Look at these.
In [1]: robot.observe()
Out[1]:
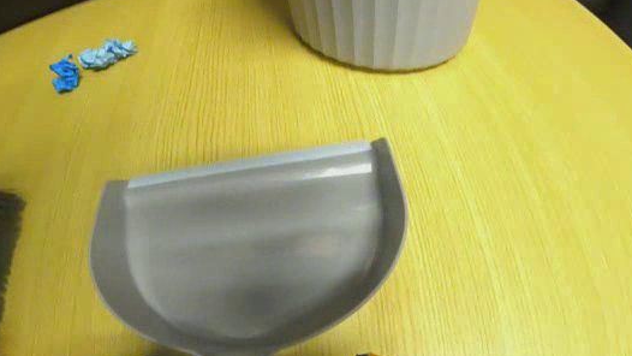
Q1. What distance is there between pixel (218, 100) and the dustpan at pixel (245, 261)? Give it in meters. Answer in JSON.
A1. {"result_m": 0.168}

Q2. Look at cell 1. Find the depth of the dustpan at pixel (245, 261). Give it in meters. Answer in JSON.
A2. {"result_m": 0.225}

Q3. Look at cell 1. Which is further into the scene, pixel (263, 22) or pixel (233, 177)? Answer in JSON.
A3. {"result": "pixel (263, 22)"}

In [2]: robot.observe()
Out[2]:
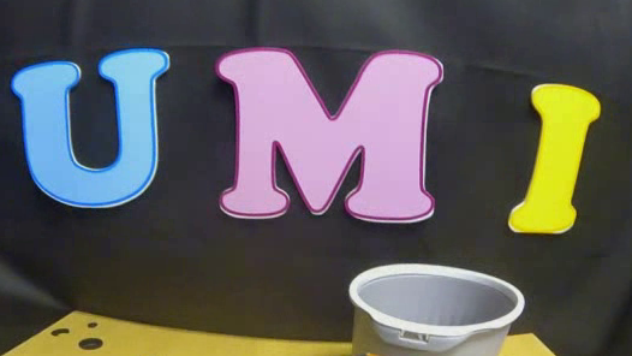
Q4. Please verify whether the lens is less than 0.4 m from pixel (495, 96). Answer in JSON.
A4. {"result": false}

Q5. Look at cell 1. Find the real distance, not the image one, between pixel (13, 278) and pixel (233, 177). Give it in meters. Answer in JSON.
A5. {"result_m": 0.199}

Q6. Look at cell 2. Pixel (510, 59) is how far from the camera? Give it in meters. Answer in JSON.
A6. {"result_m": 0.551}

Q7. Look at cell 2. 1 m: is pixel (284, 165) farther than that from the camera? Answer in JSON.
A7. {"result": false}

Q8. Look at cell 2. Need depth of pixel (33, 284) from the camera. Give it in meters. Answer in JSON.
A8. {"result_m": 0.649}

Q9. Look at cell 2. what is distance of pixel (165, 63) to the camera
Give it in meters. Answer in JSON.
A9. {"result_m": 0.546}

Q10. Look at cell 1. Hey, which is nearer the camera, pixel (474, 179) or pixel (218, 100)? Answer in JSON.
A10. {"result": "pixel (474, 179)"}

